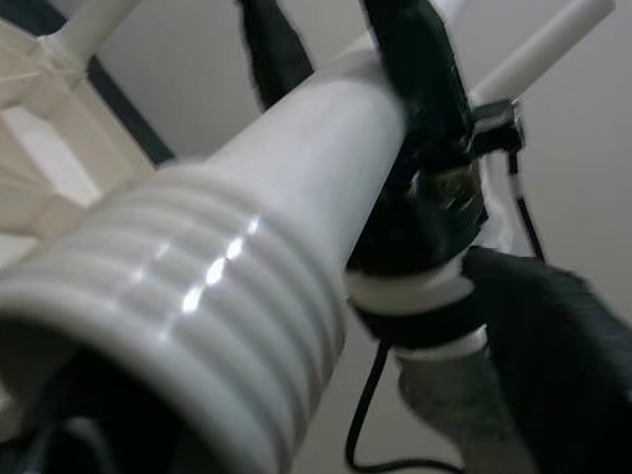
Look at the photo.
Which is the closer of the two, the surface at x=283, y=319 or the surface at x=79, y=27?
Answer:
The surface at x=283, y=319
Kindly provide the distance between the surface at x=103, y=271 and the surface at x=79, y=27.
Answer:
51.7 centimetres
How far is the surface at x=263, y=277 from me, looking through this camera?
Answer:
6.9 centimetres
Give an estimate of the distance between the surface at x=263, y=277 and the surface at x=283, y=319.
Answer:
0.6 centimetres
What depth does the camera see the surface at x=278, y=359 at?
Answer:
6.7 centimetres
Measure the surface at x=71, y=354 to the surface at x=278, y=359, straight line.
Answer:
2.6 centimetres
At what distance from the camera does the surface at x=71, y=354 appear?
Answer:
6.1 centimetres
